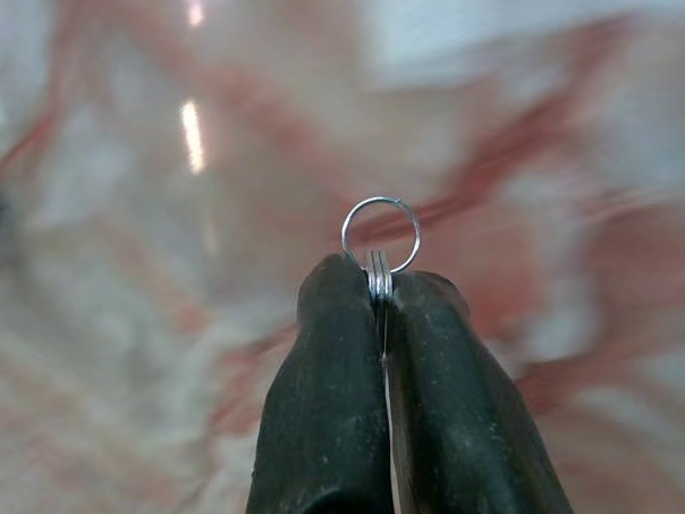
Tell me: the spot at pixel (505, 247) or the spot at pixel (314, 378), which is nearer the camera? The spot at pixel (314, 378).
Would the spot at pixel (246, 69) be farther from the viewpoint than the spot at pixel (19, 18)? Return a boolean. False
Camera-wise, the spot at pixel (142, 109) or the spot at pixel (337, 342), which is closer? The spot at pixel (337, 342).
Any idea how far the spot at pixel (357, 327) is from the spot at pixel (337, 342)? 5 mm.
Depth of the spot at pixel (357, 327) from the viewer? 71 mm.
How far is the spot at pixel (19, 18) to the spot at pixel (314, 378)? 257 mm.
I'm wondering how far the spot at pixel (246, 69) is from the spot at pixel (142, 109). 63 mm.
